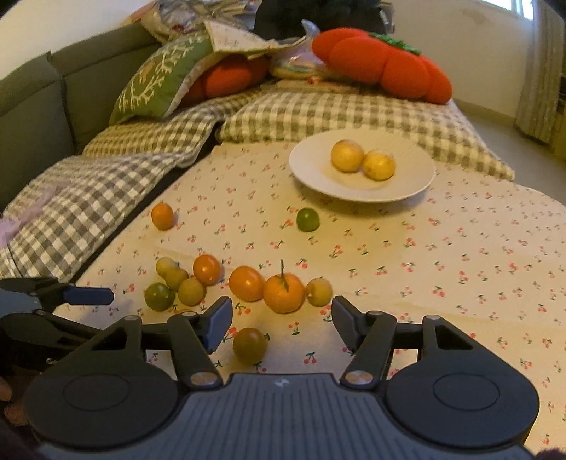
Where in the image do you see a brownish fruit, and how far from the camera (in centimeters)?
(249,345), 20.3 centimeters

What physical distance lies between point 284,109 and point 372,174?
0.808 ft

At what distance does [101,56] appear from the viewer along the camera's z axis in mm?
620

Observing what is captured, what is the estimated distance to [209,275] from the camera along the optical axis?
269mm

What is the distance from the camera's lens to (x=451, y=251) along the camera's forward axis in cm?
27.1

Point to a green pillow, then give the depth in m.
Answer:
(159, 78), 0.496 m

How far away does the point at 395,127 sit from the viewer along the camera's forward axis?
420mm

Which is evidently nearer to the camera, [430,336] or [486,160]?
[430,336]

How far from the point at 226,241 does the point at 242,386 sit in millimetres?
280

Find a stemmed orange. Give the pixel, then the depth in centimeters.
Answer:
(284, 293), 23.0 centimeters

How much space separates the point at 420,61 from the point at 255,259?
557mm

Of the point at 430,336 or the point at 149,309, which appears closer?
the point at 430,336

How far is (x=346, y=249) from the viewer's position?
292 millimetres

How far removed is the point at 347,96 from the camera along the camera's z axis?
20.00 inches

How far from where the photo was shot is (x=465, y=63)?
1.410m

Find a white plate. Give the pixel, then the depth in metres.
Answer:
(310, 169), 0.372 metres

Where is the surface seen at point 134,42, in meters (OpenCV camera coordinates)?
(-0.585, -0.791, 0.698)

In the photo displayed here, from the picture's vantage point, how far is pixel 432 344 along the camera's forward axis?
67 mm

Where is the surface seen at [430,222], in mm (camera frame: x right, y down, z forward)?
(198, -25, 308)

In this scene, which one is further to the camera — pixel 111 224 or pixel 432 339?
pixel 111 224

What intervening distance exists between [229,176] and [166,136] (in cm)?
20.9
